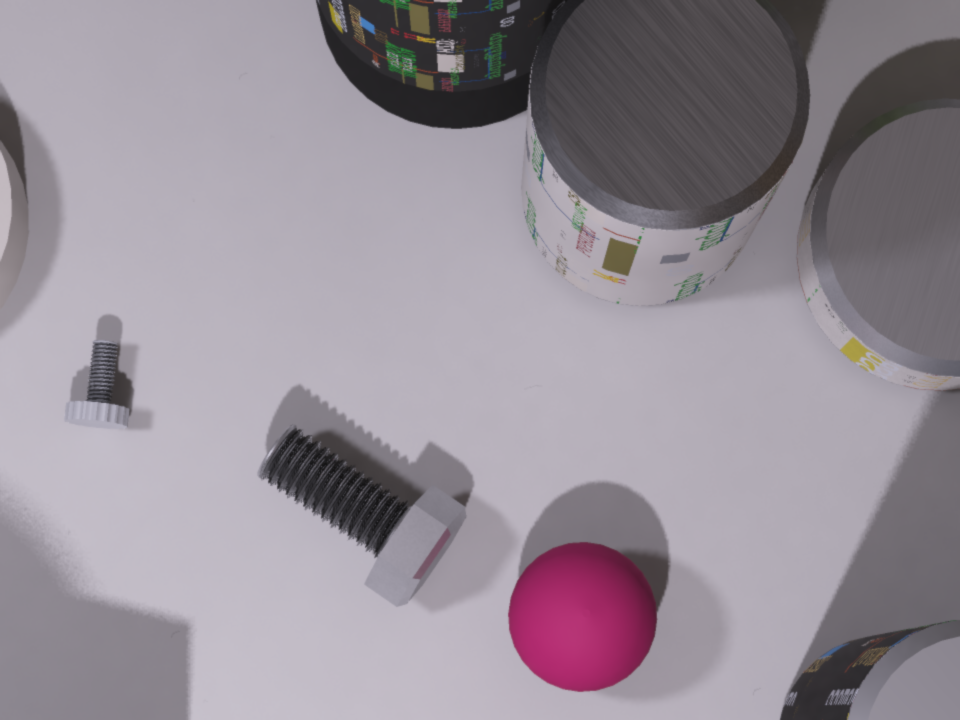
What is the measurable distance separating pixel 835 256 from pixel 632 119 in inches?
3.99

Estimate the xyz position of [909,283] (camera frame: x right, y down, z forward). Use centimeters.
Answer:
(12.7, -2.3, 60.2)

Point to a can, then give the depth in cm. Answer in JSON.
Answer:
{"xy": [658, 140], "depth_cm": 53.2}

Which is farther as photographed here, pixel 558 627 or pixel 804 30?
pixel 804 30

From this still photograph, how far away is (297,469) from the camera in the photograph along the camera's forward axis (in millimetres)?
605

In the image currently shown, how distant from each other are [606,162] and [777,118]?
0.046 m

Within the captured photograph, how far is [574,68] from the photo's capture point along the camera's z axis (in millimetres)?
535

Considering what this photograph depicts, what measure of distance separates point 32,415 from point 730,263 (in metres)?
0.220

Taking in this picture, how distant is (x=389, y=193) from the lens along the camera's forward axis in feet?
2.109

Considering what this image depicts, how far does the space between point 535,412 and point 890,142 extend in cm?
13.5

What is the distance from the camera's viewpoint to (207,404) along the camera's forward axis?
24.86 inches

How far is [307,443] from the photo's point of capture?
24.00 inches

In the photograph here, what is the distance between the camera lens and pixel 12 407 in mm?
631

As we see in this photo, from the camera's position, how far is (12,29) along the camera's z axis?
2.139ft

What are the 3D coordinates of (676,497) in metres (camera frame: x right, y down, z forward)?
(0.060, 0.042, 0.627)

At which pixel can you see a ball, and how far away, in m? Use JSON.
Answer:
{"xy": [582, 617], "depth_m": 0.577}

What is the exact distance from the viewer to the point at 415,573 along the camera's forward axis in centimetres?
59.2

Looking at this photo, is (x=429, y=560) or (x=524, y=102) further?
(x=524, y=102)
